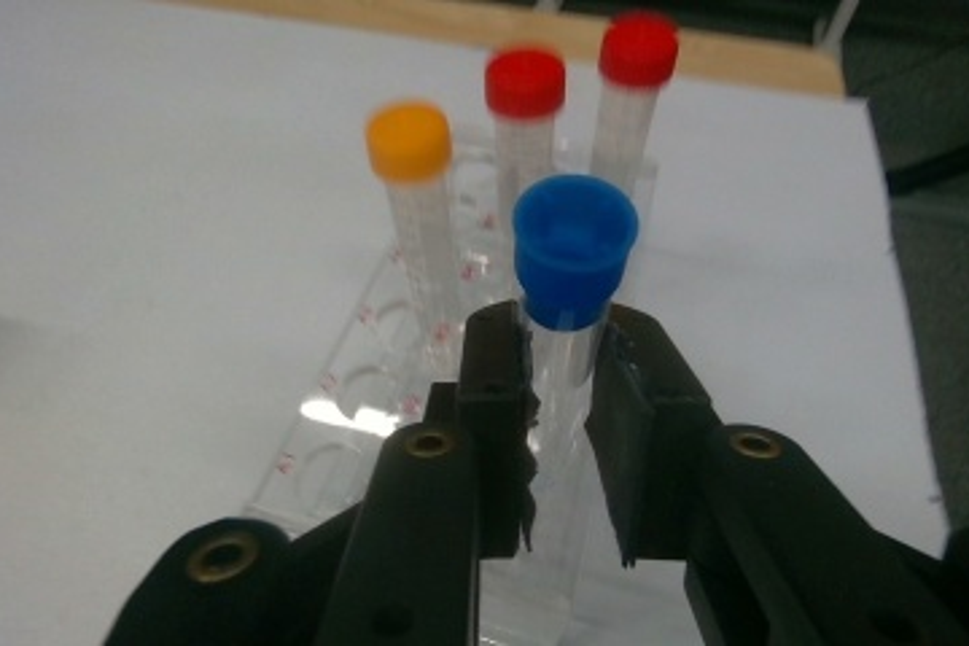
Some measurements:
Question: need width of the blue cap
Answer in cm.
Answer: about 1.2cm

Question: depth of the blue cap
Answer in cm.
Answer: about 6.4cm

